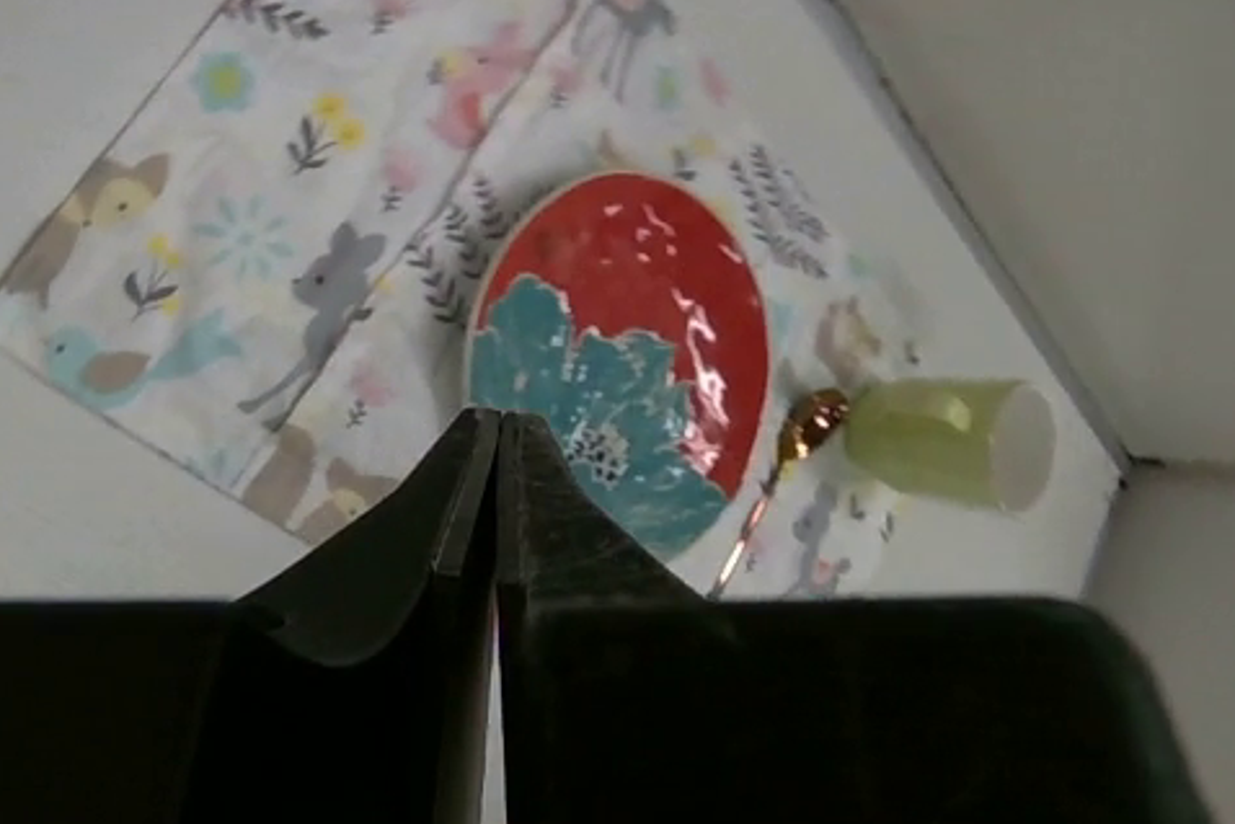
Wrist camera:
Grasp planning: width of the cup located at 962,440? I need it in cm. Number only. 7.3
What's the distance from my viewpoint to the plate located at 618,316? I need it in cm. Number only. 54.7
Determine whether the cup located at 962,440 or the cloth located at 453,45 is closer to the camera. cloth
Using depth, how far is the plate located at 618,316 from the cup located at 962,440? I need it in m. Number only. 0.226
